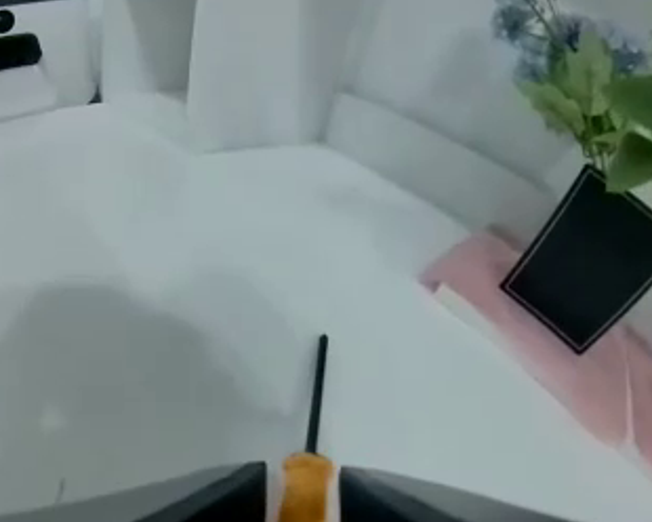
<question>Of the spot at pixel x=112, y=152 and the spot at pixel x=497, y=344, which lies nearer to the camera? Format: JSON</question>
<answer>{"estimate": "spot at pixel x=497, y=344"}</answer>
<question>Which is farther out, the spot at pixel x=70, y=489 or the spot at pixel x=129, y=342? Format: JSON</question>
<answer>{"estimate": "spot at pixel x=129, y=342"}</answer>
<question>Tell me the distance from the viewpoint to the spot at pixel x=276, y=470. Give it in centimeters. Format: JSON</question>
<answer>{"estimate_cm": 11.5}</answer>
